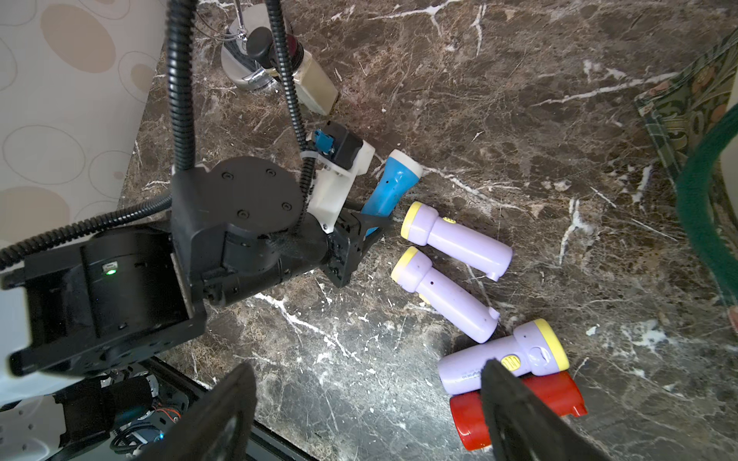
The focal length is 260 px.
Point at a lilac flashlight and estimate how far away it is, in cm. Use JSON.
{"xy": [416, 276], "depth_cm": 29.1}
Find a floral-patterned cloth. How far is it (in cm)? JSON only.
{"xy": [672, 119], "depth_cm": 26.2}
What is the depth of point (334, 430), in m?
0.341
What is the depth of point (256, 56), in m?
0.333
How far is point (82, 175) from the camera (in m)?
0.543
